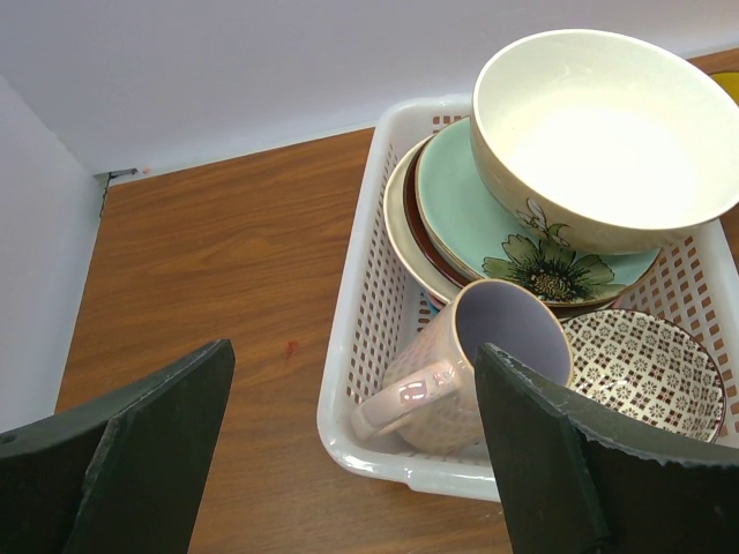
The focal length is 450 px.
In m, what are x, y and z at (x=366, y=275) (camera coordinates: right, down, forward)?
(-0.008, -0.004, 0.354)

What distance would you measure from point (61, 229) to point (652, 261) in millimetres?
628

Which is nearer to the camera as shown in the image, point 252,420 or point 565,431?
point 565,431

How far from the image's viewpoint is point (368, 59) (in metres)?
0.55

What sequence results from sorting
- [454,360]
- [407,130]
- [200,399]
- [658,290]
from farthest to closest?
[407,130]
[658,290]
[454,360]
[200,399]

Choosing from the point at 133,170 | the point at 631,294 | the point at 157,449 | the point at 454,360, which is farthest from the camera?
the point at 133,170

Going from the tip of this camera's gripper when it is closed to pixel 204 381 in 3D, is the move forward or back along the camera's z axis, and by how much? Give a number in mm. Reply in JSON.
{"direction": "back", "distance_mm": 23}

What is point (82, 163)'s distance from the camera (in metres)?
0.60

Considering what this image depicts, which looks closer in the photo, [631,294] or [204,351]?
[204,351]

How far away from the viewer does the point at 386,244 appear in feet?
1.27

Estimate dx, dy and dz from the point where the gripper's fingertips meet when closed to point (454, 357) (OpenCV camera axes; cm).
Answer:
(5.1, 1.8, 10.3)

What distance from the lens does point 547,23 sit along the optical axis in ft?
1.79

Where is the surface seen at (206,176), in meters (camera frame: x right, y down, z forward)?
(-0.221, -0.135, 0.579)

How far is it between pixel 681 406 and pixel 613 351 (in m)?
0.06

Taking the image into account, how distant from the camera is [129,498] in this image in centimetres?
8.6

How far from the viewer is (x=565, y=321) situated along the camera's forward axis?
12.94 inches

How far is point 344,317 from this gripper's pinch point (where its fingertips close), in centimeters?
16.8

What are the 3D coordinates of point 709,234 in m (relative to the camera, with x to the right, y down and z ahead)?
(0.234, -0.032, 0.312)

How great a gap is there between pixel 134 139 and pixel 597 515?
66.7cm

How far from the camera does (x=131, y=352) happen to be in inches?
17.62

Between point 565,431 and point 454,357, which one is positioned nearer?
point 565,431

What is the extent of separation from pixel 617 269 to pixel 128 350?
1.480ft

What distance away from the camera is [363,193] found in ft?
1.24

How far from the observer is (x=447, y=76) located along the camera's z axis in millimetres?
586

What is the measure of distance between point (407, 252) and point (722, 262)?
0.22 metres

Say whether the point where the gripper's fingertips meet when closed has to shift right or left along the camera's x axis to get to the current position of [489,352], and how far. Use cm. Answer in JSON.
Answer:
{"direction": "right", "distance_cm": 4.1}

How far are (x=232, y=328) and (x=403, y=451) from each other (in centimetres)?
23.2
